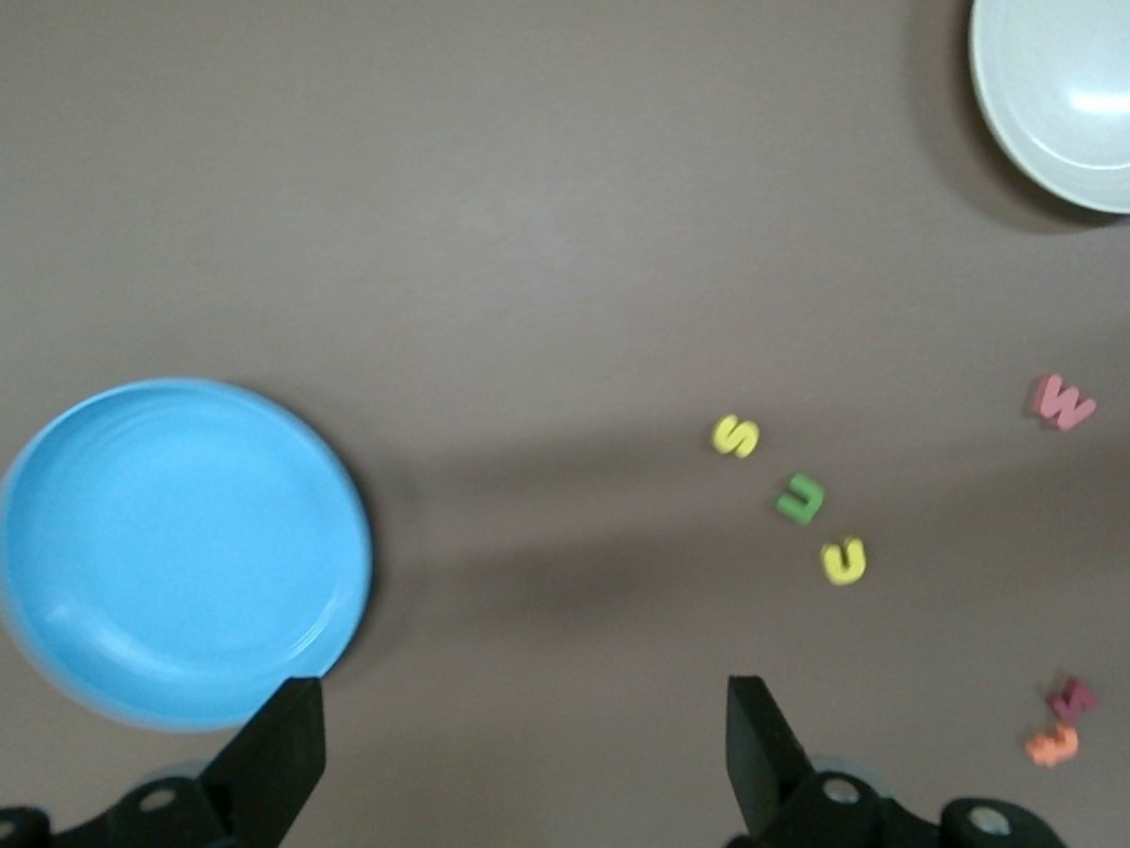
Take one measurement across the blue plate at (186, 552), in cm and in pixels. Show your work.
Actual span ≈ 20.1 cm
Edges: (185, 378), (185, 728)
Apparent span = 728 - 378 = 350 px
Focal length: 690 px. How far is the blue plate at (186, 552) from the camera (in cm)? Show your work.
Depth = focal length · actual span / apparent span = 690 · 20.1 / 350 = 39.6 cm
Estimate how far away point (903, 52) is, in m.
0.38
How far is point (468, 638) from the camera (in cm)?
41.4
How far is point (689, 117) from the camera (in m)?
0.38
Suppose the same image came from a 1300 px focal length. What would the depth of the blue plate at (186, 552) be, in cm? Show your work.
Depth = focal length · actual span / apparent span = 1300 · 20.1 / 350 = 74.7 cm
